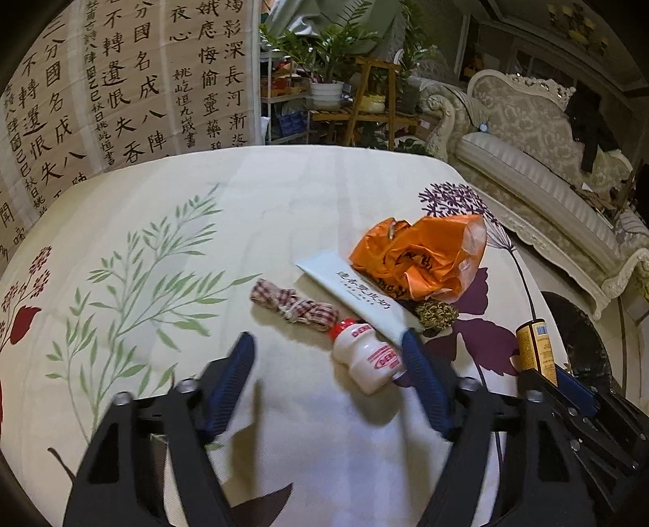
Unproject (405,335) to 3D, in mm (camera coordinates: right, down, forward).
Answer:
(36, 29, 109)

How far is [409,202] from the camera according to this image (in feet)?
0.798

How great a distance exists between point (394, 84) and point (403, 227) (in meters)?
1.086

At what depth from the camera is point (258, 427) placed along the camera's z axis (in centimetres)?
10.7

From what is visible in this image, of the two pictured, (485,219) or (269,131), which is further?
(269,131)

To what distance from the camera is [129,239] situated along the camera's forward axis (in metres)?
0.188

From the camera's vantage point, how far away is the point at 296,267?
17.8 cm

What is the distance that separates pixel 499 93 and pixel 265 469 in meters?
2.266

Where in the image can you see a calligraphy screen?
(122, 102)

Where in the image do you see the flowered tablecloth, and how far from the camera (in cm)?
(284, 202), 22.9 cm

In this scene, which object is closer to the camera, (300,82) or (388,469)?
(388,469)

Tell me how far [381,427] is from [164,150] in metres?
0.928

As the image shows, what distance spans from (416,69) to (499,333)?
3.155 m

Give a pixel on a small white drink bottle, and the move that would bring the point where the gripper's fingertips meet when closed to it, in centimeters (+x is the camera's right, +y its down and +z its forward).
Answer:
(364, 357), offset (1.8, 0.6, -1.7)

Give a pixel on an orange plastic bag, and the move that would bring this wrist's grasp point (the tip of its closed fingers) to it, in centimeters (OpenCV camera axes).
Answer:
(422, 255), offset (5.6, -4.5, 0.9)

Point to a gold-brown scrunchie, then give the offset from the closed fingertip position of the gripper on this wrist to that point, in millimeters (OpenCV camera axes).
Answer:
(437, 314), offset (66, -10, 7)

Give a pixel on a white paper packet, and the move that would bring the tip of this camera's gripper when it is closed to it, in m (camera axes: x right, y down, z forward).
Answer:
(357,291), offset (0.018, -0.023, 0.020)

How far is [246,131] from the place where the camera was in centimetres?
82.6

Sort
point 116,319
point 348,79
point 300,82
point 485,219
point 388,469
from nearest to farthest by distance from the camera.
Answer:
point 388,469, point 116,319, point 485,219, point 348,79, point 300,82

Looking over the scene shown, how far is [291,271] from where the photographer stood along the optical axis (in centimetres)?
17.5

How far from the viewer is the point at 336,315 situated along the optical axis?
0.142 meters

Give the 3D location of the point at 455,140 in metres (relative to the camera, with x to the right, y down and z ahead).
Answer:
(0.759, -0.779, 1.182)

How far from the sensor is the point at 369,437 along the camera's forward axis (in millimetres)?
107
